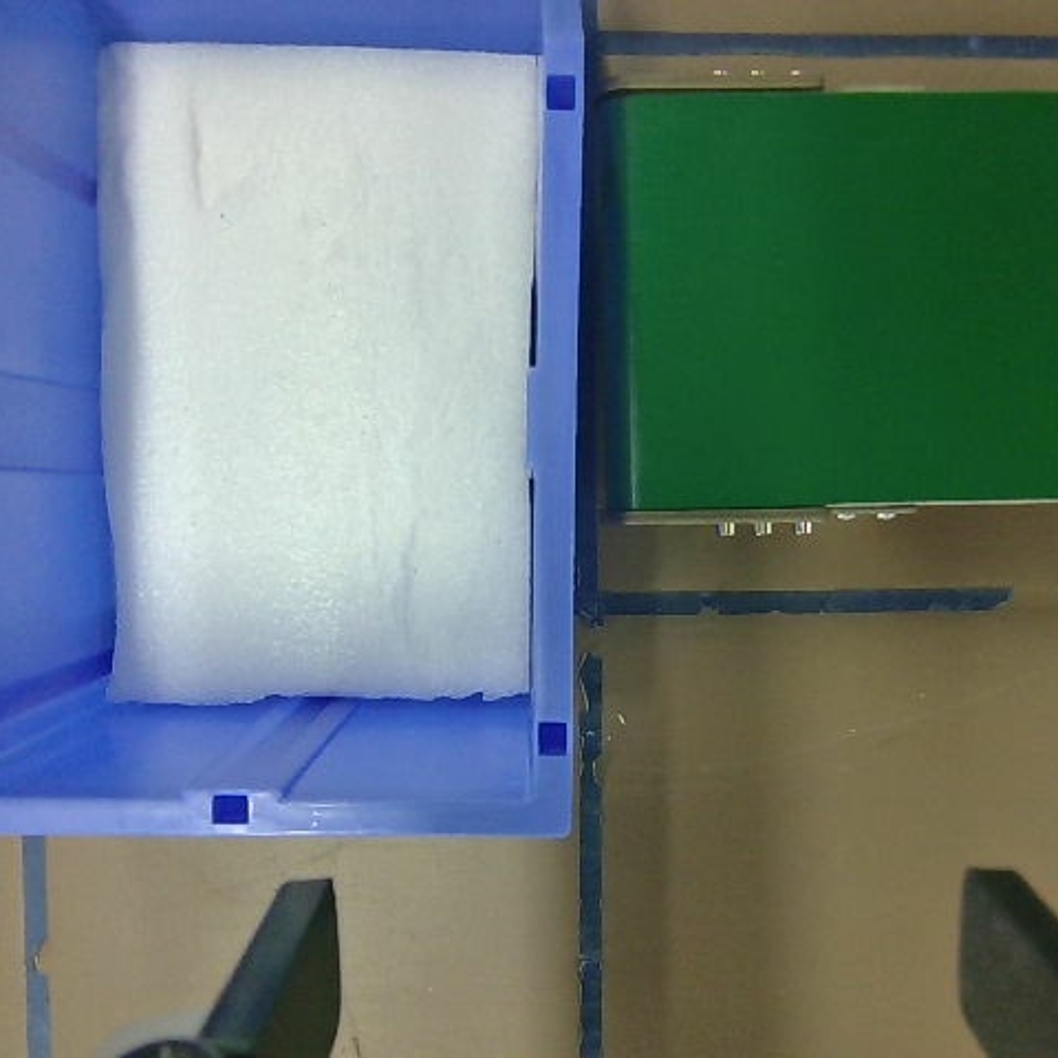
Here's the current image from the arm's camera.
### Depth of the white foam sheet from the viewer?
402 mm

